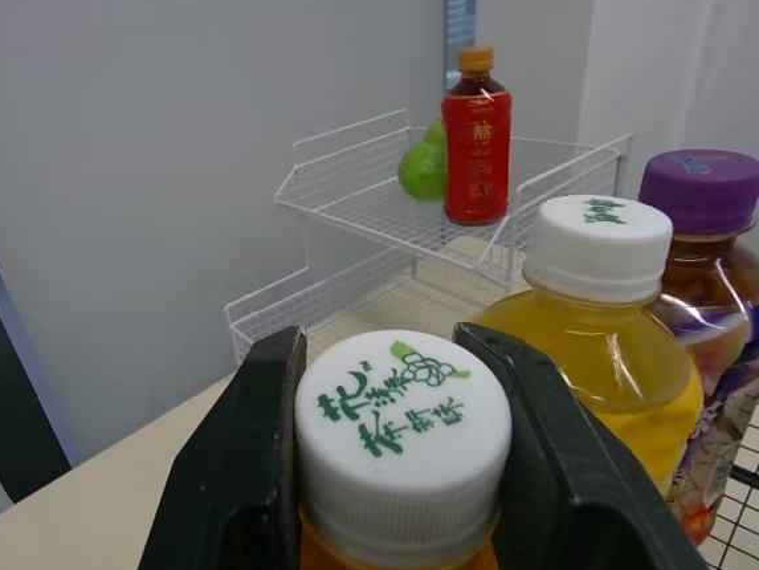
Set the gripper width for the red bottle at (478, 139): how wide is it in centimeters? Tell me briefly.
Around 4.7 centimetres across.
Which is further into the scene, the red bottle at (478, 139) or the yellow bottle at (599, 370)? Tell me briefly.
The red bottle is further.
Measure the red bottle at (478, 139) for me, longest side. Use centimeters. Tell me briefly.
It measures roughly 12.8 centimetres.
